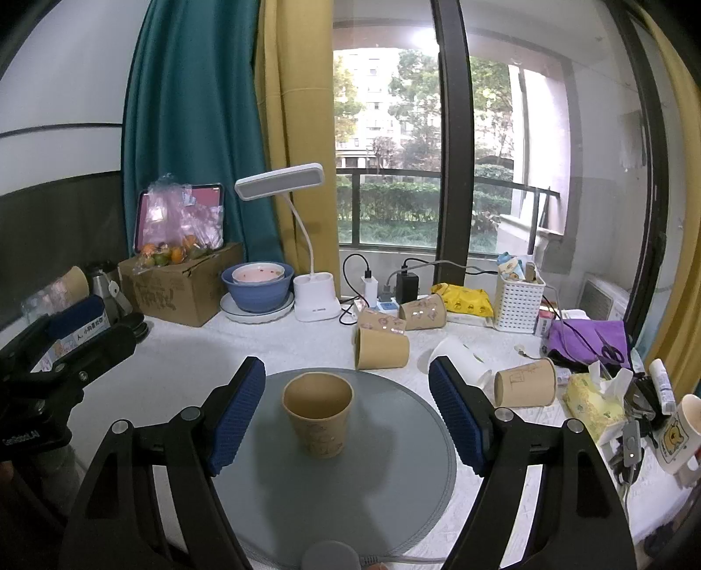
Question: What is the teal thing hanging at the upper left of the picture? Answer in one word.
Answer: Curtain

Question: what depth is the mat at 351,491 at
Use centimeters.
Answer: roughly 22.1 centimetres

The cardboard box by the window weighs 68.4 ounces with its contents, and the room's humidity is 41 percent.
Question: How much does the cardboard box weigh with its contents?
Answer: 68.4 ounces

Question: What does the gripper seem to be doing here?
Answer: Reaching to pick up a cup

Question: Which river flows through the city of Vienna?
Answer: The Danube flows through Vienna.

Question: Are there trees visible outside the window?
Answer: Yes, there are.

